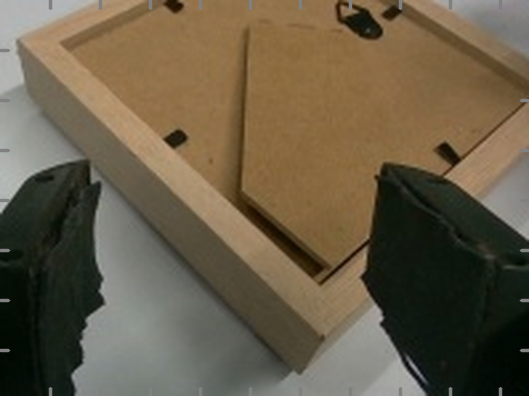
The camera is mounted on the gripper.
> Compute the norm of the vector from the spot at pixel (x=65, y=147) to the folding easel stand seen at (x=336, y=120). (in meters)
That's roughly 0.085 meters.
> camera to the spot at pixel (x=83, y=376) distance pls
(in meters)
Estimated at 0.140 meters.
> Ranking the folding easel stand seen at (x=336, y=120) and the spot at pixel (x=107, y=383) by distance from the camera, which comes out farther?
Probably the folding easel stand seen at (x=336, y=120).
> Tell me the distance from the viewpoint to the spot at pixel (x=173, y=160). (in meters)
0.145 meters from the camera.
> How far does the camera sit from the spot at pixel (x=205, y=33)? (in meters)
The spot at pixel (x=205, y=33) sits about 0.181 meters away.
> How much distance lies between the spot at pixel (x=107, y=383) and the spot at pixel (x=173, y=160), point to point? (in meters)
Close to 0.058 meters.
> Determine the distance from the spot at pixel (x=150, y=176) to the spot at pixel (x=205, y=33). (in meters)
Roughly 0.059 meters.
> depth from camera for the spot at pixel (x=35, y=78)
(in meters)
0.166 meters or so.
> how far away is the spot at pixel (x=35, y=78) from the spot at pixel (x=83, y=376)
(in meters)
Around 0.088 meters.
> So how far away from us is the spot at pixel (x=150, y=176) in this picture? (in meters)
Close to 0.146 meters.
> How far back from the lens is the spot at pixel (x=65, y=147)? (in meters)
About 0.179 meters.
